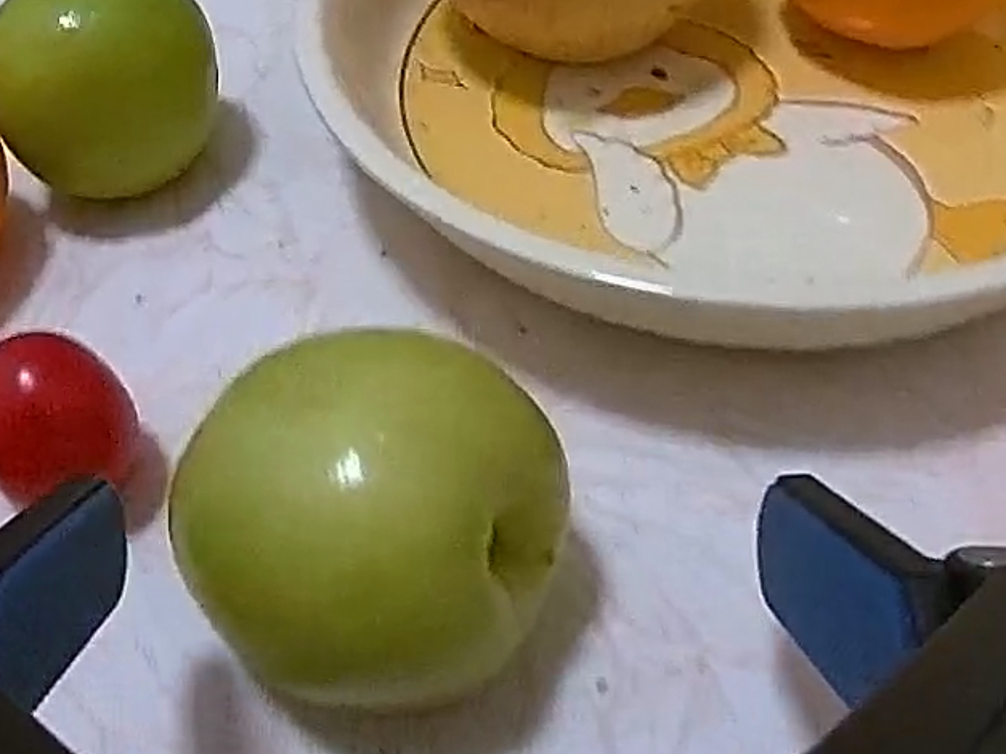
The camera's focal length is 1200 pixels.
Check whether the green apple located at 366,514 measures more than 7 cm from side to side. Reply YES or NO.
Answer:
NO
the depth at the green apple located at 366,514? Use cm. A rough figure will do.
Answer:
14
